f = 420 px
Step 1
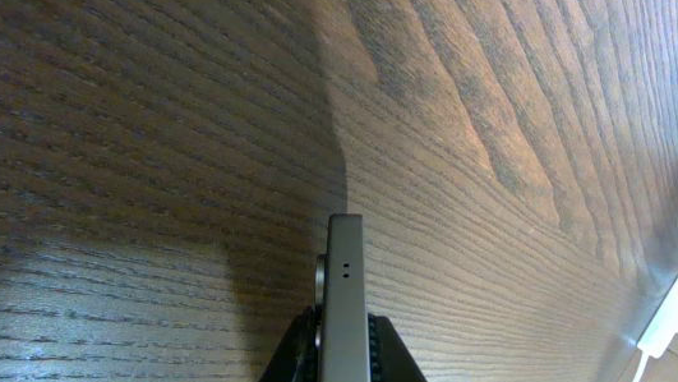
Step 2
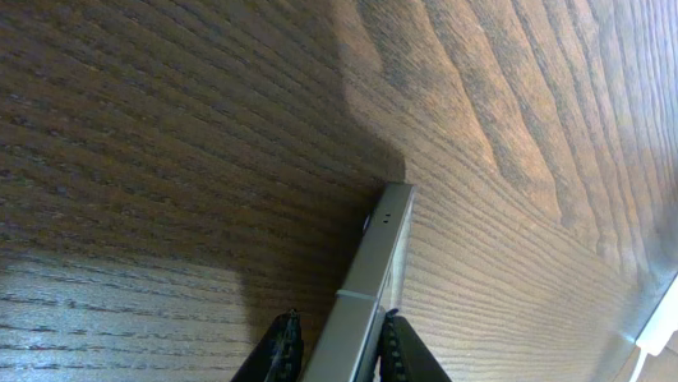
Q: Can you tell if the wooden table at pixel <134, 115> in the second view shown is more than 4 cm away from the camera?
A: Yep
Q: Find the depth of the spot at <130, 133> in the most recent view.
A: The range from the camera to the spot at <130, 133> in the most recent view is 7.6 cm.
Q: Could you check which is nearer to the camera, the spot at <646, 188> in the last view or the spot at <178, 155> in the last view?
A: In the comparison between the spot at <646, 188> in the last view and the spot at <178, 155> in the last view, the closer to the camera is the spot at <178, 155> in the last view.
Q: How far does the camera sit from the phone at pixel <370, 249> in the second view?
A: In camera coordinates, the phone at pixel <370, 249> in the second view has a depth of 10.1 cm.
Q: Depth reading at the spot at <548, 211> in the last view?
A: The spot at <548, 211> in the last view has a depth from the camera of 20.0 cm.
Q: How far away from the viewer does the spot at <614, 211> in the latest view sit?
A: Looking through the camera, the spot at <614, 211> in the latest view is about 26.6 cm away.
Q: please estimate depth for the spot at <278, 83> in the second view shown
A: The depth of the spot at <278, 83> in the second view shown is 9.0 cm.
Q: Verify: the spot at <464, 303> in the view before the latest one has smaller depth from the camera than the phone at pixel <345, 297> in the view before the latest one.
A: Nope
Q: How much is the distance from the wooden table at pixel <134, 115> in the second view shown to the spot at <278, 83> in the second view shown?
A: As the crow flies, the wooden table at pixel <134, 115> in the second view shown to the spot at <278, 83> in the second view shown is 2.9 cm.
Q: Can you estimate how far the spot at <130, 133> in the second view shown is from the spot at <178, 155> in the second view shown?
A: Straight-line distance, the spot at <178, 155> in the second view shown to the spot at <130, 133> in the second view shown: 1.0 cm.
